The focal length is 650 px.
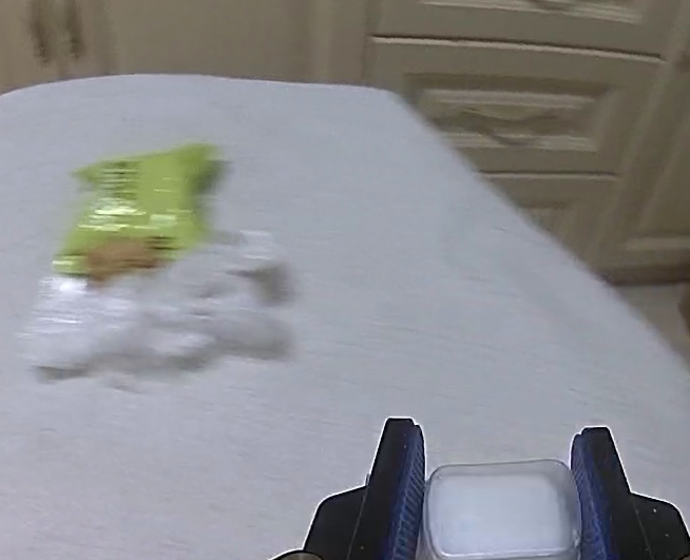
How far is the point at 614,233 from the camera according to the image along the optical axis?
3.810ft

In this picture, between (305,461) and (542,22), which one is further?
(542,22)

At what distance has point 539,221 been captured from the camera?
114.2 cm

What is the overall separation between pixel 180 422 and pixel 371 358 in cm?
9.0

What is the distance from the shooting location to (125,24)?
859mm

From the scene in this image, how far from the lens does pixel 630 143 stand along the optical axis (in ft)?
3.28

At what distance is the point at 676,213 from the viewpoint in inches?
44.01

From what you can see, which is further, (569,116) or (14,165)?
(569,116)

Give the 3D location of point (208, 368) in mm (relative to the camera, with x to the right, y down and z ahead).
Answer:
(-62, 39, 297)

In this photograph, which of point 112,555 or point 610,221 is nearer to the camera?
point 112,555

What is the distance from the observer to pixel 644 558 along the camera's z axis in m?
0.08

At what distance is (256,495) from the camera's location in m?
0.26

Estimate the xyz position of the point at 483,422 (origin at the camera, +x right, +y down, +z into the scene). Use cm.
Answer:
(5.7, 6.1, 27.8)

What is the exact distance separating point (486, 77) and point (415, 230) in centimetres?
64.5

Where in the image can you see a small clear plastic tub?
[497, 519]

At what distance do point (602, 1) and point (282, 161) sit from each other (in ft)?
2.13

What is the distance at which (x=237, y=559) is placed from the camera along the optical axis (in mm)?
242

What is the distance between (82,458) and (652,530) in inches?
9.61
